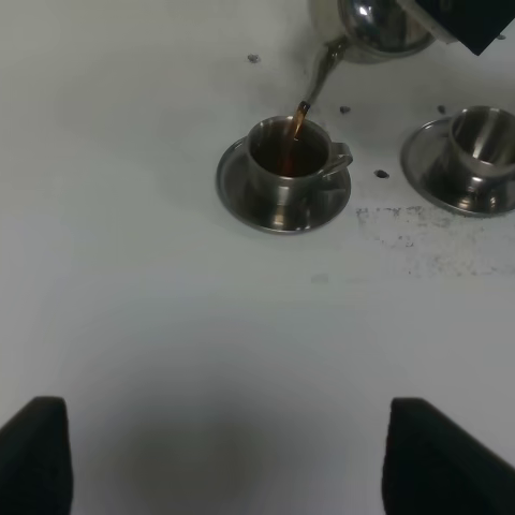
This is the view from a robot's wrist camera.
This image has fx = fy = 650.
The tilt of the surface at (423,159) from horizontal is 29 deg.
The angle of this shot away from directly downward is 35 deg.
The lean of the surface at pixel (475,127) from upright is 42 deg.
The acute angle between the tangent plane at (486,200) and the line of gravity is 67 deg.
